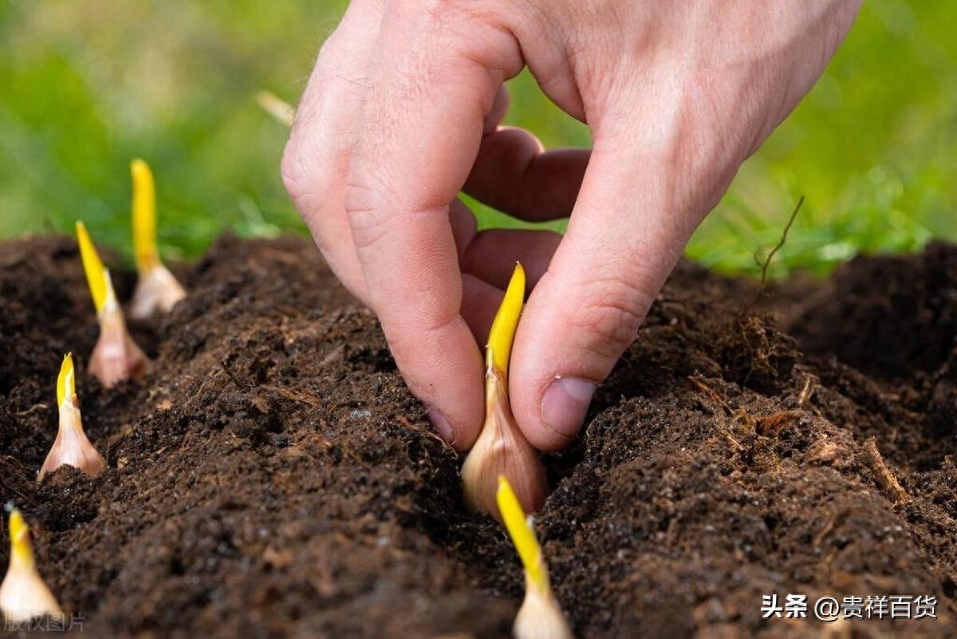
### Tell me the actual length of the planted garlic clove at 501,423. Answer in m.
approx. 0.06 m

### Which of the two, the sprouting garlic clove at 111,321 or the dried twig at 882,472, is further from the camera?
the sprouting garlic clove

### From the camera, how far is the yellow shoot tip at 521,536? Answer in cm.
approx. 34 cm

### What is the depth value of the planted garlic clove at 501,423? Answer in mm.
approx. 395 mm

